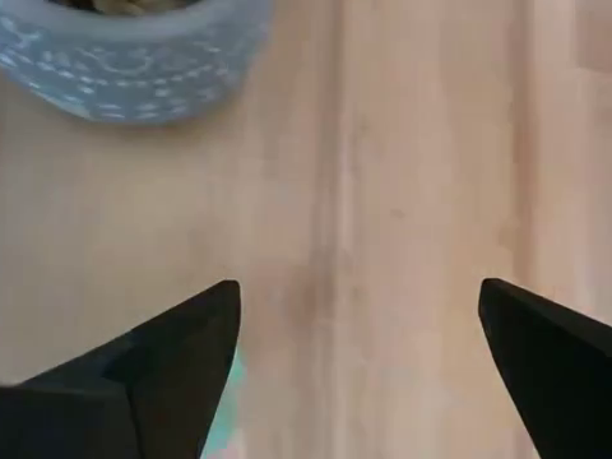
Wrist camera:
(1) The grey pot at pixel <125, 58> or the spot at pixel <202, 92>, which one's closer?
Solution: the grey pot at pixel <125, 58>
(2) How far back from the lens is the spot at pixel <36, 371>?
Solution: 0.150 meters
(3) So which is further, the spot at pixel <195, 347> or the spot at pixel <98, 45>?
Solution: the spot at pixel <98, 45>
